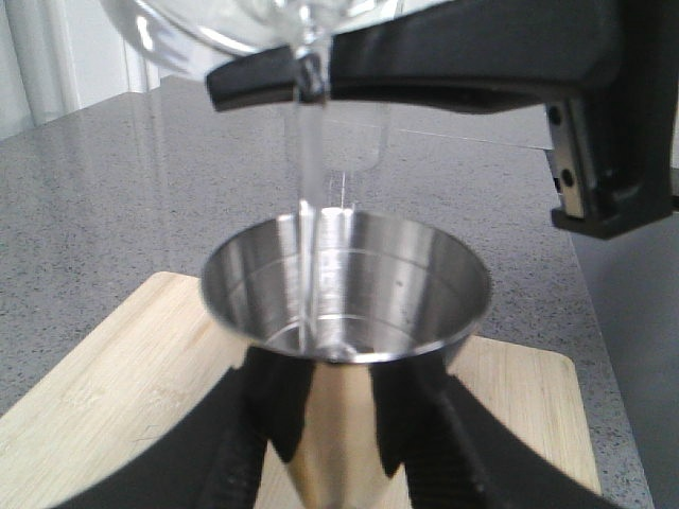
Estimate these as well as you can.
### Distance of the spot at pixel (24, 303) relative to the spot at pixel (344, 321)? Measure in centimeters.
32.1

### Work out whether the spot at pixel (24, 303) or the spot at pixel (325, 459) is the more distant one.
spot at pixel (24, 303)

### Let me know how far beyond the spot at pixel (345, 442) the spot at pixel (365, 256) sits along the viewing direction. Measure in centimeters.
2.8

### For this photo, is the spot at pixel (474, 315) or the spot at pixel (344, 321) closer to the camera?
spot at pixel (474, 315)

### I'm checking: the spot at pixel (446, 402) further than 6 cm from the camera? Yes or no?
yes

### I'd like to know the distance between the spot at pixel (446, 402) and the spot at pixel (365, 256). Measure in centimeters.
3.4

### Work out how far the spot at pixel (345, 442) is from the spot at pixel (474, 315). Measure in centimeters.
2.9

